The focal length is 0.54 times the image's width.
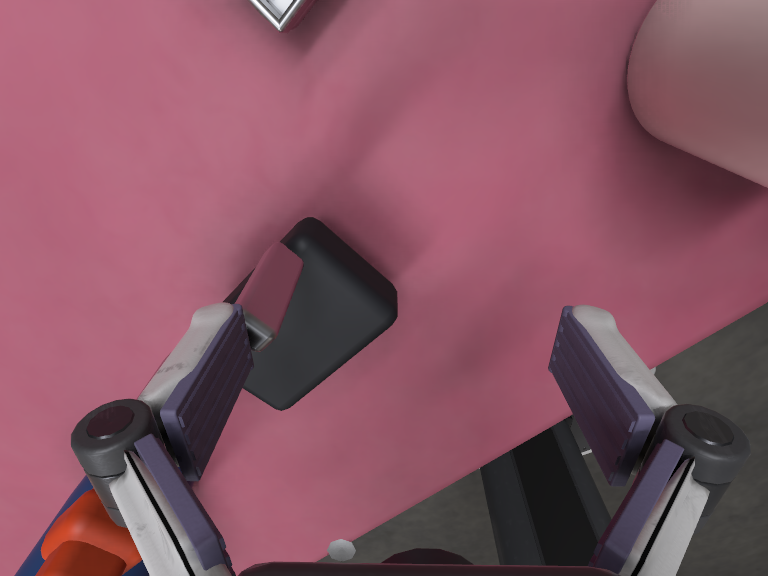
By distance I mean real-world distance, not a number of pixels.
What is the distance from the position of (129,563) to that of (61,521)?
1.9 cm

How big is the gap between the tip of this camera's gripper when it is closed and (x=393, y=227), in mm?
118

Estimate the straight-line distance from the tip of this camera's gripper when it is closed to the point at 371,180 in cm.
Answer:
11.9

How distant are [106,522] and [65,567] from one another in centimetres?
1.1

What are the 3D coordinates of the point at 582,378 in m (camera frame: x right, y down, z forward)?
(0.053, 0.024, 0.115)

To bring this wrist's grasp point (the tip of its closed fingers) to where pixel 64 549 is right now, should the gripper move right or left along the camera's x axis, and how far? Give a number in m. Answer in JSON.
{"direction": "left", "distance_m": 0.079}

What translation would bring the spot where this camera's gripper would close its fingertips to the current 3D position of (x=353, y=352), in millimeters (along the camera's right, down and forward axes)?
(-21, 19, 89)

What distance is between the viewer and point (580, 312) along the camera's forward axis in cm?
12.3

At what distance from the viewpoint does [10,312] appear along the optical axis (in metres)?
0.276

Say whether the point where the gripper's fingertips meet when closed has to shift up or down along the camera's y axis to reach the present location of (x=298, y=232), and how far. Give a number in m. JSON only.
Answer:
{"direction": "up", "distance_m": 0.041}

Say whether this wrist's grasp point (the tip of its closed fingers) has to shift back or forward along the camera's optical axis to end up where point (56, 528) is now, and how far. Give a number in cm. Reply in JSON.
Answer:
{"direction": "back", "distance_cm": 3.1}

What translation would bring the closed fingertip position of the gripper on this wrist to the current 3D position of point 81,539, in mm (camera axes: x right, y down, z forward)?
(-77, 44, -34)

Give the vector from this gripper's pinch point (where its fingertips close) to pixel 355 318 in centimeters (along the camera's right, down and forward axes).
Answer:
(-1.9, 0.0, 7.7)

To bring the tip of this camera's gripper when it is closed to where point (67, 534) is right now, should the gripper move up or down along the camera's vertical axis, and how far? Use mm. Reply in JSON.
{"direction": "down", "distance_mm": 43}

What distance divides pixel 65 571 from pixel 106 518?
1.2 cm

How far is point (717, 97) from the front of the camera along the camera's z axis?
0.466 ft

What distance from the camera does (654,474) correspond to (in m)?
0.079

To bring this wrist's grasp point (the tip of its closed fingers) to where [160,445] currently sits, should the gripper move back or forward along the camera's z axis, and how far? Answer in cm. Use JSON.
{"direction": "back", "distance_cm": 4.8}

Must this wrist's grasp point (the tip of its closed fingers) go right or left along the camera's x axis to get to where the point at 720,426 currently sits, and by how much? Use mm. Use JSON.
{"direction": "right", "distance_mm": 63}

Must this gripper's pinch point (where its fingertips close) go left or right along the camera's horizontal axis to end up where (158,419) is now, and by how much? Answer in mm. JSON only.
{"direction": "left", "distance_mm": 57}
